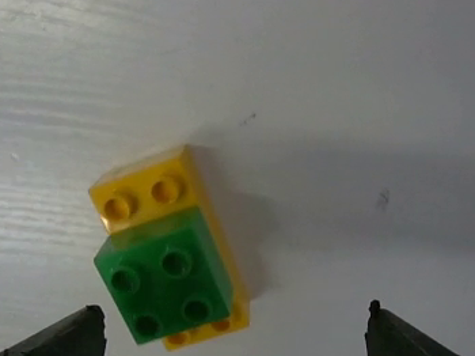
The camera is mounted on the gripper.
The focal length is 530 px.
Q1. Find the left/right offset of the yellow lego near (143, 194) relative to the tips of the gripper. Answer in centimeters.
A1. Just about 2.9 centimeters left.

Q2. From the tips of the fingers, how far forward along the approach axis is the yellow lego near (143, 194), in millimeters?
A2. Roughly 37 millimeters.

